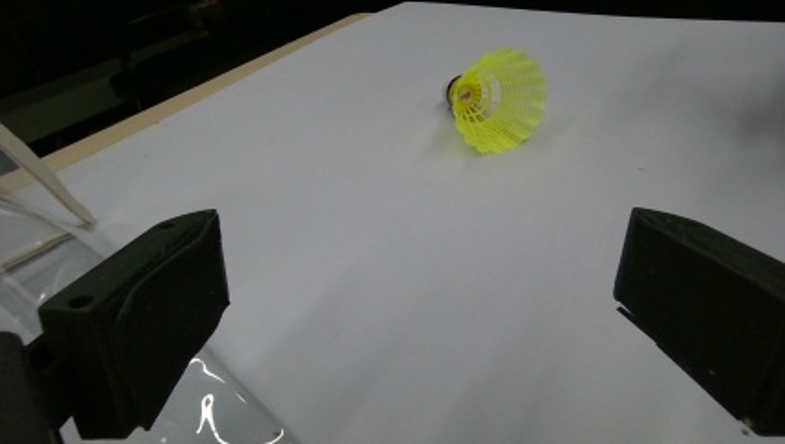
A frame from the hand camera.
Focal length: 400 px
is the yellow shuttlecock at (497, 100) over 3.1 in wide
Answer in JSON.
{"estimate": false}

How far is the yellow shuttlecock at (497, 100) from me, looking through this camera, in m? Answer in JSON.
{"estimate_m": 0.275}

